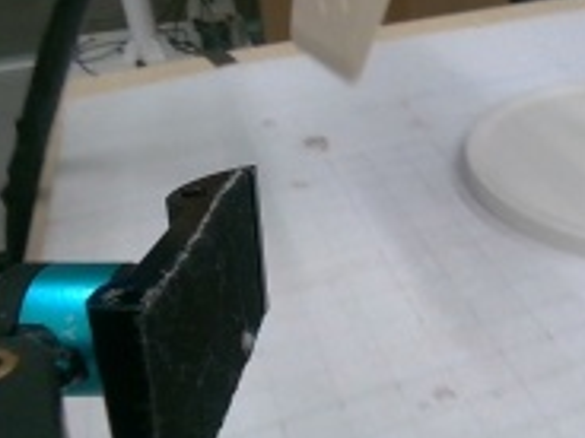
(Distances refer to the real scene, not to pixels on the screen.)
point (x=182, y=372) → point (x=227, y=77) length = 53.7 centimeters
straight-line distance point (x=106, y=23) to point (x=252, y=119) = 236.6 centimeters
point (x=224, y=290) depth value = 9.3 centimeters
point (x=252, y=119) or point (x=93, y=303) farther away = point (x=252, y=119)
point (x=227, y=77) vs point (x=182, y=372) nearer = point (x=182, y=372)
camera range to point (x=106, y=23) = 269.5 centimeters
